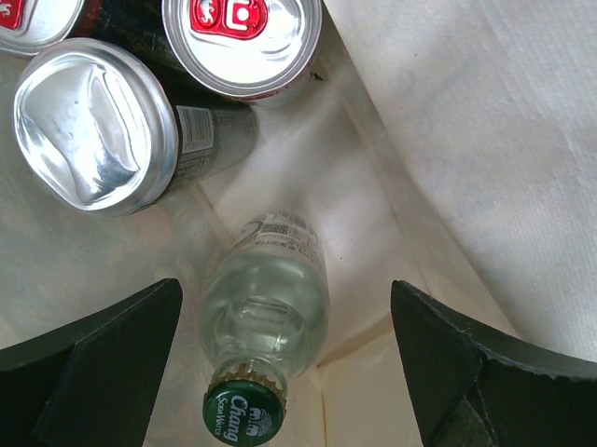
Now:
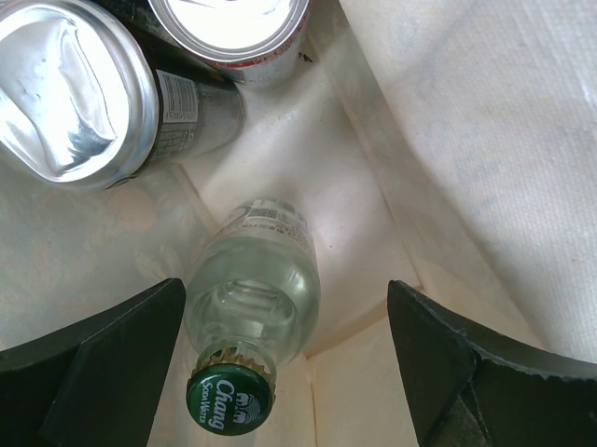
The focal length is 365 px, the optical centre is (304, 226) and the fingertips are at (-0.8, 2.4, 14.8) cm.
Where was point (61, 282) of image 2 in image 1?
[85, 297]
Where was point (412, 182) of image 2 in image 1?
[420, 199]
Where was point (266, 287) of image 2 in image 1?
[277, 302]
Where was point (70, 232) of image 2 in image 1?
[94, 249]
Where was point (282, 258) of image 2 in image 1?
[292, 274]
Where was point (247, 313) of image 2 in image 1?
[259, 328]
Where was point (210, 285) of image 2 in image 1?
[225, 301]
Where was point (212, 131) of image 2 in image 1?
[226, 152]
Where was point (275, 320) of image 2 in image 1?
[286, 335]
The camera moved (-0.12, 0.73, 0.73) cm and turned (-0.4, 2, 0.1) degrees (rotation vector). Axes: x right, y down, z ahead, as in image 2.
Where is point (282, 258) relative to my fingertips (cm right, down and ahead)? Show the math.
Match in image 1: (292, 274)
Lens distortion: small
Without the rotation = (292, 274) rotated by (0.4, -2, -0.1) degrees = (279, 272)
Disparity in y = 272 − 258 = 14 px
Pixels from centre = 272 − 226 = 46 px
Depth = (focal length × move down − pixels from centre × move ahead) ÷ disparity = (365 × 0.73 − 46 × 0.73) ÷ 14 = (266.45 − 33.58) ÷ 14 = 232.87 ÷ 14 = 16.6 cm
Right of the camera = (x − centre x) × depth ÷ focal length = (282 − 304) × 16.6 ÷ 365 = -1.0 cm
Down from the camera = (y − centre y) × depth ÷ focal length = (258 − 226) × 16.6 ÷ 365 = 1.5 cm
From the fingertips = (right, down, depth) − fingertips = (-1.0, 1.5, 16.6) − (-0.8, 2.4, 14.8) = (-0.2, -0.9, 1.8) cm
Between the fingers? no
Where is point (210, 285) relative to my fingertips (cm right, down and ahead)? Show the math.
Match in image 1: (225, 301)
Lens distortion: small
Without the rotation = (225, 301) rotated by (0.4, -2, -0.1) degrees = (212, 299)
Disparity in y = 299 − 285 = 14 px
Pixels from centre = 299 − 226 = 73 px
Depth = (focal length × move down − pixels from centre × move ahead) ÷ disparity = (365 × 0.73 − 73 × 0.73) ÷ 14 = (266.45 − 53.29) ÷ 14 = 213.16 ÷ 14 = 15.2 cm
Right of the camera = (x − centre x) × depth ÷ focal length = (210 − 304) × 15.2 ÷ 365 = -3.9 cm
Down from the camera = (y − centre y) × depth ÷ focal length = (285 − 226) × 15.2 ÷ 365 = 2.5 cm
From the fingertips = (right, down, depth) − fingertips = (-3.9, 2.5, 15.2) − (-0.8, 2.4, 14.8) = (-3.1, 0.1, 0.4) cm
Between the fingers? maybe
